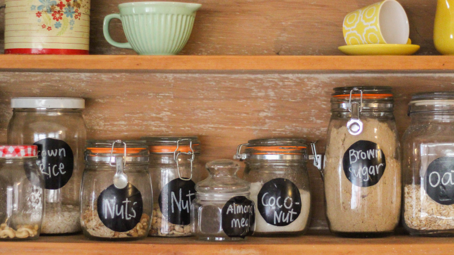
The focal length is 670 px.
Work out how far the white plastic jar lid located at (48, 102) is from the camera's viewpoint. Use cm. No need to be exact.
107 cm
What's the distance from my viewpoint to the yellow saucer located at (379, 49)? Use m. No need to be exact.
1.02 m
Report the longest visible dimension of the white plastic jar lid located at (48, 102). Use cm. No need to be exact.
12 cm
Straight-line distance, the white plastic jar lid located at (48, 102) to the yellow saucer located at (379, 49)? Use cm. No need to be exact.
53 cm
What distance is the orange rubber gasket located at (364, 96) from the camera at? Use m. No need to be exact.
1.05 m
